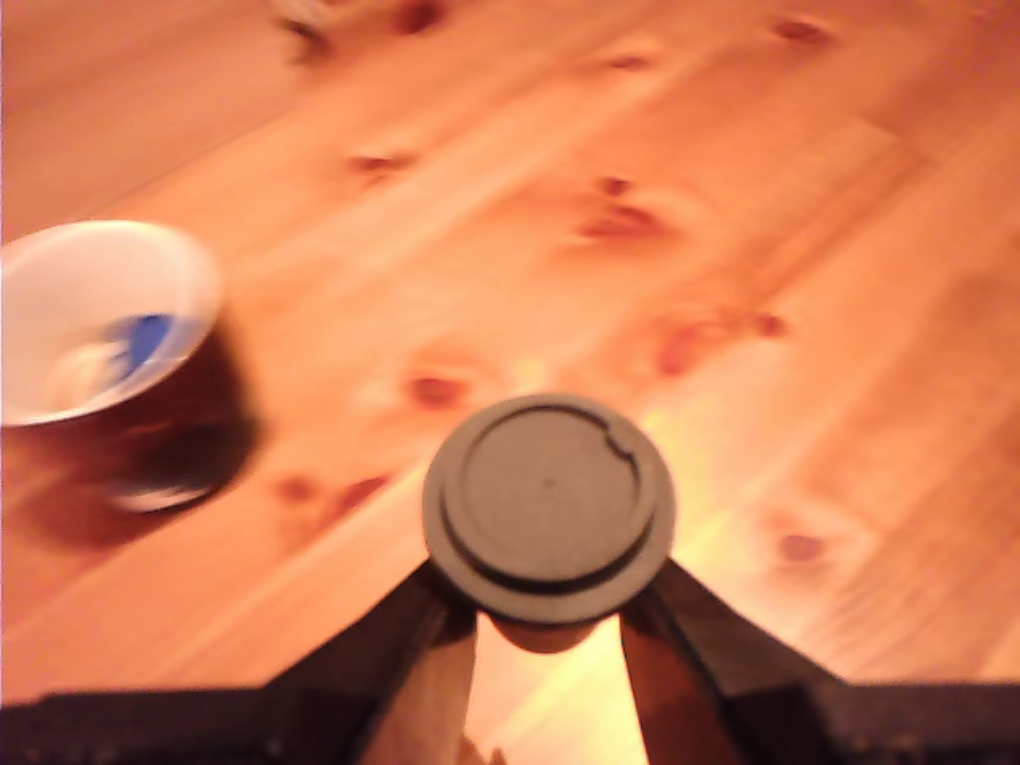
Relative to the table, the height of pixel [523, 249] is 0.0 centimetres.
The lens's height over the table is 25.1 centimetres.
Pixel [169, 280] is 6.8 centimetres above the table.
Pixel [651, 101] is 0.0 centimetres above the table.
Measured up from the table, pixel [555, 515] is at 16.3 centimetres.
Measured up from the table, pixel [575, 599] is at 16.0 centimetres.
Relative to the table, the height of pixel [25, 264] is 8.1 centimetres.
